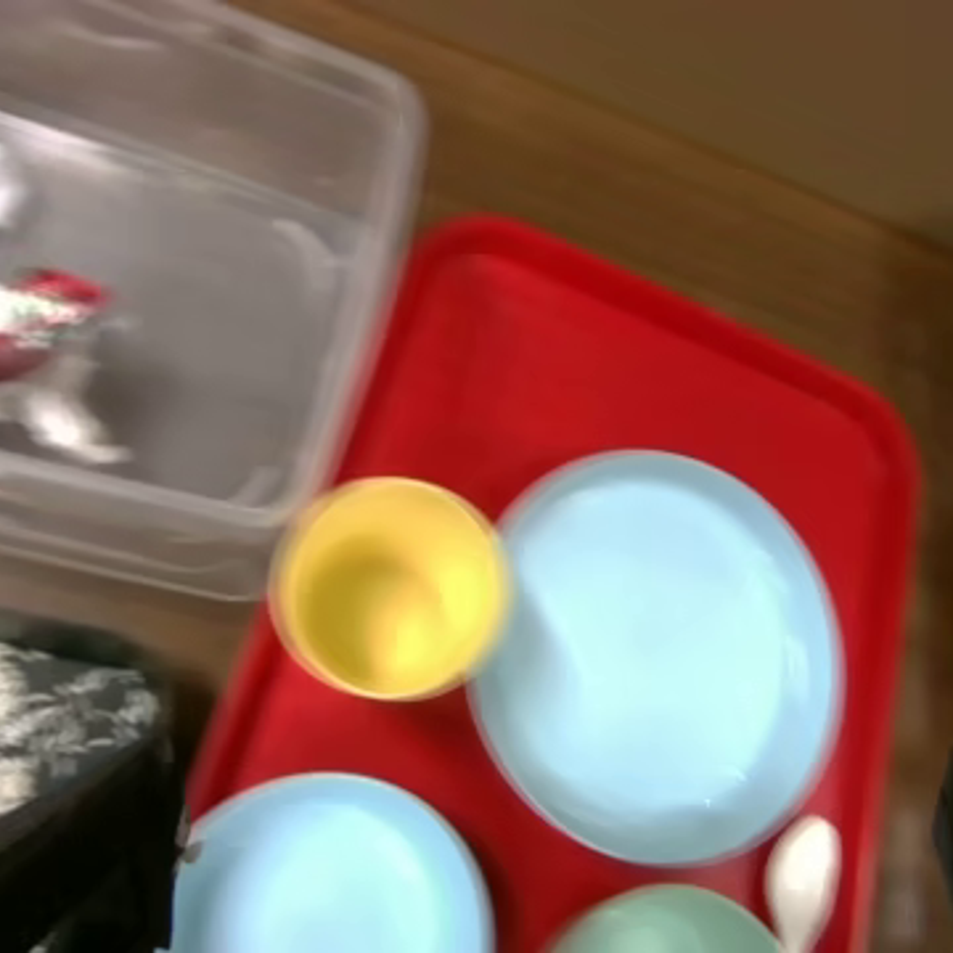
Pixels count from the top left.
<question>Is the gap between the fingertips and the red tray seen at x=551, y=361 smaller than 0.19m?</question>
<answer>No.</answer>
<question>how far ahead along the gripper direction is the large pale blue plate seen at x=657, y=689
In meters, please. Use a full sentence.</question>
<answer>The axial distance from the jaws to the large pale blue plate seen at x=657, y=689 is 0.248m.</answer>
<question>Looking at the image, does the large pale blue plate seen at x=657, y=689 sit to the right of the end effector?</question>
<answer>Yes.</answer>
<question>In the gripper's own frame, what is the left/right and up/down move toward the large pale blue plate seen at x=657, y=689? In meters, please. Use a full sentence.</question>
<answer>To line the gripper up with the large pale blue plate seen at x=657, y=689 in its own frame, it should move 0.042m right and 0.193m down.</answer>
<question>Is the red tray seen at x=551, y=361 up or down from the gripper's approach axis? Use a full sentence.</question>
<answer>In gripper coordinates, the vertical direction toward the red tray seen at x=551, y=361 is down.</answer>
